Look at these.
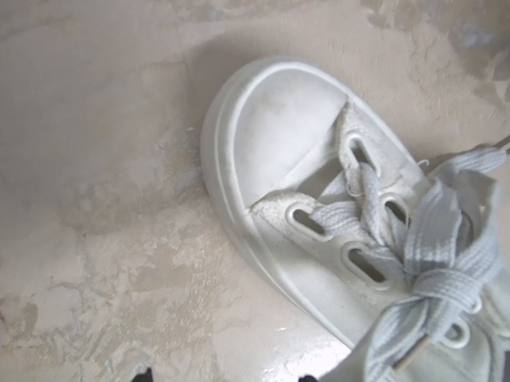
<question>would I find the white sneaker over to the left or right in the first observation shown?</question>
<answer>right</answer>
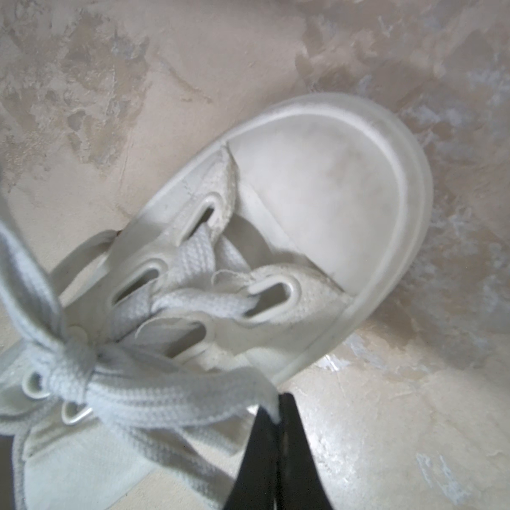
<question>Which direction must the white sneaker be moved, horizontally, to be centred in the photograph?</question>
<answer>right</answer>
